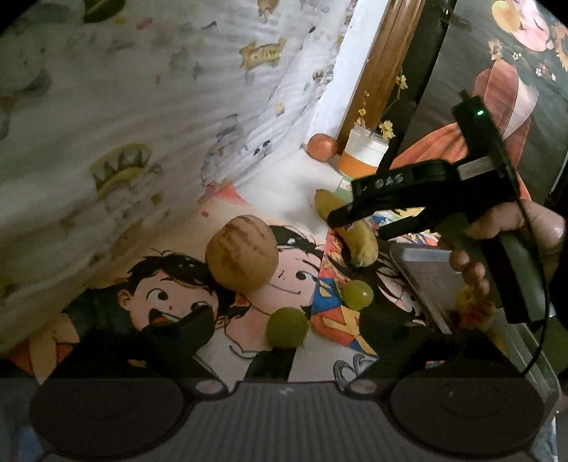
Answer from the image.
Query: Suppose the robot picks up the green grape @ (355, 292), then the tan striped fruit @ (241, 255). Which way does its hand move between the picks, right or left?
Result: left
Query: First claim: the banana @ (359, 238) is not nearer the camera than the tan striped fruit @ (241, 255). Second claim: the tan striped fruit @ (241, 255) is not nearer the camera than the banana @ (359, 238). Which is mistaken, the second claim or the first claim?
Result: the second claim
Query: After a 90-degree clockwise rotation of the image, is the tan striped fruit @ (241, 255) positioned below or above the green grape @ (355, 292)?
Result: above
